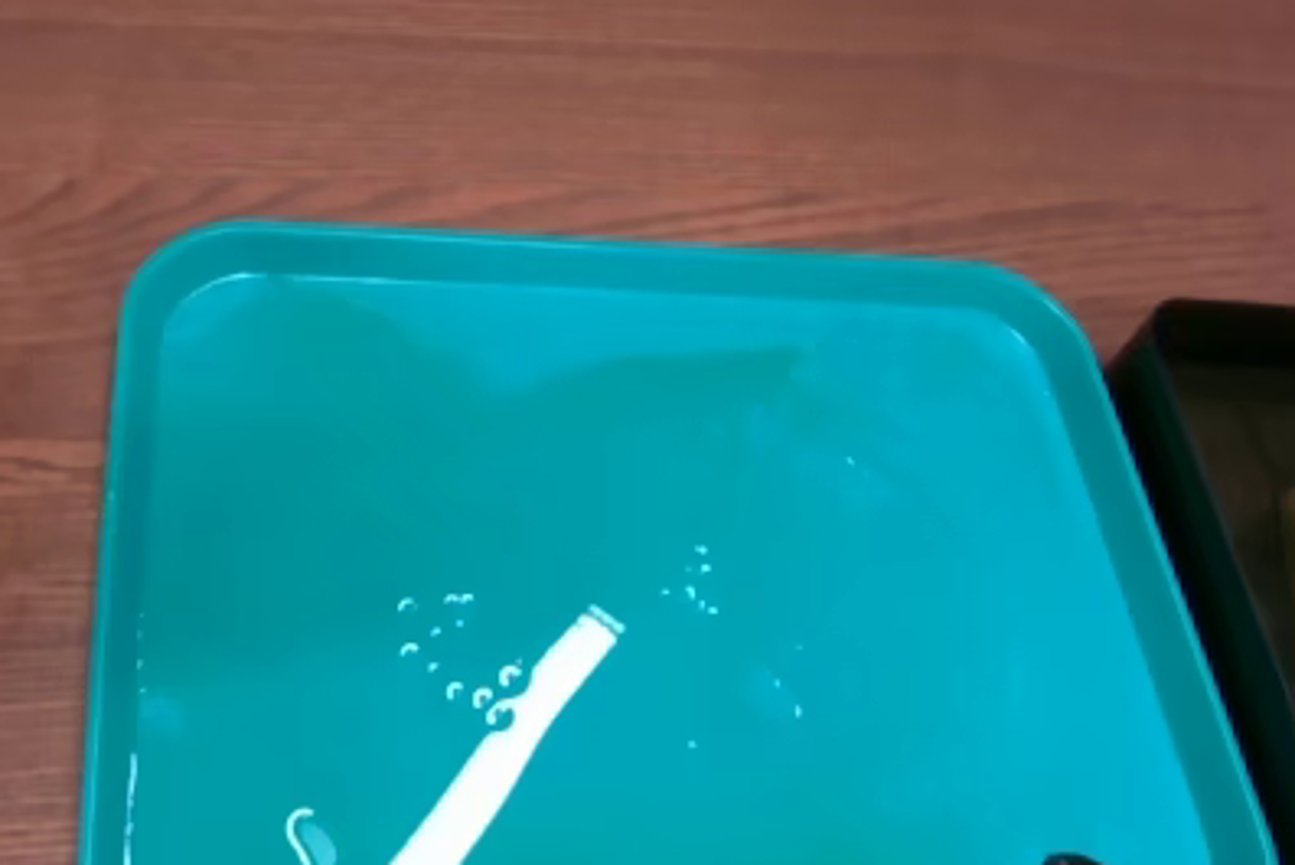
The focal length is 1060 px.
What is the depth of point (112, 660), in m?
0.337
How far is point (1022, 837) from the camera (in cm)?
38.0
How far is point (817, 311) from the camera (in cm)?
46.7
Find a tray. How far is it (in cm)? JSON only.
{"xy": [644, 657], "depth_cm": 38.3}
